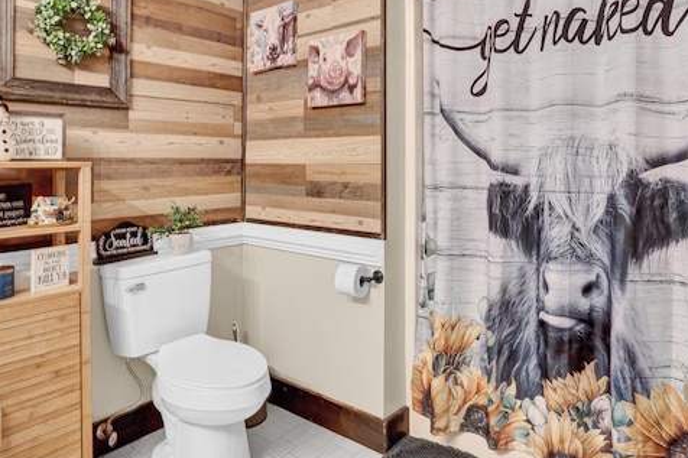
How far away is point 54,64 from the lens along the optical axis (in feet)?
6.49

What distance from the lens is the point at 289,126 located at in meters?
2.42

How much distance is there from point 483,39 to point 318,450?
1.84m

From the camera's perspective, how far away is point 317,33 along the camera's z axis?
2270mm

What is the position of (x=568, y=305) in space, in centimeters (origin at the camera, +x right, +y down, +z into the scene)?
(82, 28, 185)

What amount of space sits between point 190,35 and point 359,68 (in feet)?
2.86

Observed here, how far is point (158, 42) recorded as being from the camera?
2.27m

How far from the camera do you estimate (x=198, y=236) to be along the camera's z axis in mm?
2471

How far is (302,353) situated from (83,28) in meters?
1.69

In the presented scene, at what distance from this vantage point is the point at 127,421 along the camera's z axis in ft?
7.53

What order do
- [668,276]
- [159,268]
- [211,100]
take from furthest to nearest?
[211,100] → [159,268] → [668,276]

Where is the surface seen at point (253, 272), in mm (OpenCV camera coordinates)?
(-463, 219, 2657)

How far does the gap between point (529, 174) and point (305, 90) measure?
108 centimetres

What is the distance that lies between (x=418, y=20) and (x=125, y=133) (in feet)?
4.46

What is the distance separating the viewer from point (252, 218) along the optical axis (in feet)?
8.70

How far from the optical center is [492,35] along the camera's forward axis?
194 cm

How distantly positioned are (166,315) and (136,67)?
1.08 meters

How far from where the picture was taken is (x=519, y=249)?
6.39 ft

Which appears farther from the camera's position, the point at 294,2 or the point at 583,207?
the point at 294,2

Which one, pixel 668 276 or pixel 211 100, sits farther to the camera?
pixel 211 100

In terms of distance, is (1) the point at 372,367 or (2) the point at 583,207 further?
(1) the point at 372,367

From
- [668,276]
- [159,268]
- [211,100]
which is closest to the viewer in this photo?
[668,276]

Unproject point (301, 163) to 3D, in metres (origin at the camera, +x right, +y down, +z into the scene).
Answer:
(-0.20, -0.31, 2.39)
